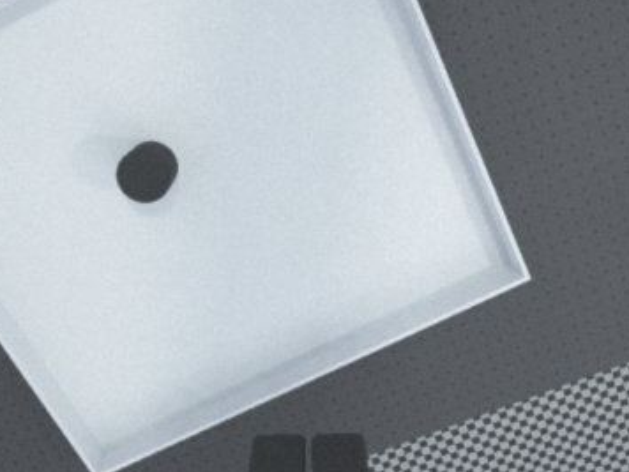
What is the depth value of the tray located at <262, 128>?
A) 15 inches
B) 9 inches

A) 15 inches

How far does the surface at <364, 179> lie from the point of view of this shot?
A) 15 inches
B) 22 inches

A) 15 inches

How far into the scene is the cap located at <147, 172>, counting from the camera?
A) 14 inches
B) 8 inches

A) 14 inches

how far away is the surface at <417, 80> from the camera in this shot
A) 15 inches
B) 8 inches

A) 15 inches

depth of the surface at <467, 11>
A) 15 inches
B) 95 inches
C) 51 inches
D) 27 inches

A) 15 inches

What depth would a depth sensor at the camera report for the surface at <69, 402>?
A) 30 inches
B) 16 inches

B) 16 inches

